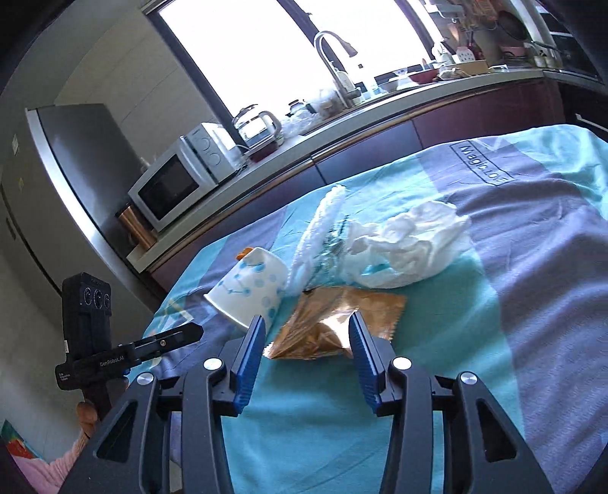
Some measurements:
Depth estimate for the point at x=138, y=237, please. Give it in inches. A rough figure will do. That's 29 inches.
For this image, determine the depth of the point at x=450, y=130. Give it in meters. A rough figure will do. I'd say 0.57 meters.
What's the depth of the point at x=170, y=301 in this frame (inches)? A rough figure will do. Its depth is about 16 inches.
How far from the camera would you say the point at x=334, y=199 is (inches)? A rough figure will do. It's about 9 inches away.
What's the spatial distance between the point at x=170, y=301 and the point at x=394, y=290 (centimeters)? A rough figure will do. Approximately 42 centimeters.
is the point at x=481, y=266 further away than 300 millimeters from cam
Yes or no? No.
